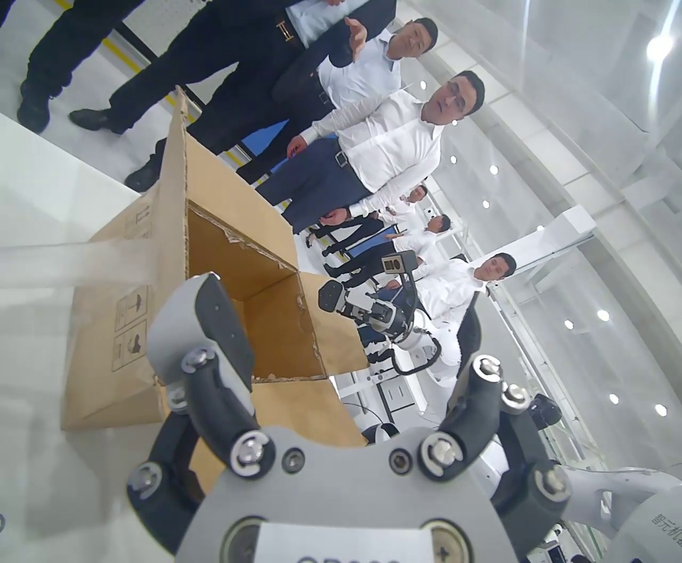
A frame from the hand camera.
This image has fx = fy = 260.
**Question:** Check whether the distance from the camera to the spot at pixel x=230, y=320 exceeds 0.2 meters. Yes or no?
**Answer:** no

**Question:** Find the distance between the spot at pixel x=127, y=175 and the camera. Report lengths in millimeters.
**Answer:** 1217

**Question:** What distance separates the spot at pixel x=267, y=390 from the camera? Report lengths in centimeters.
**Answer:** 29.3

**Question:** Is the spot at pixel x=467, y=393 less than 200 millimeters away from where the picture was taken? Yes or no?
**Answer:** yes

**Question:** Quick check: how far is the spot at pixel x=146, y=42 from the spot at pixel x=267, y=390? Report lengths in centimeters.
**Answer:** 238.3

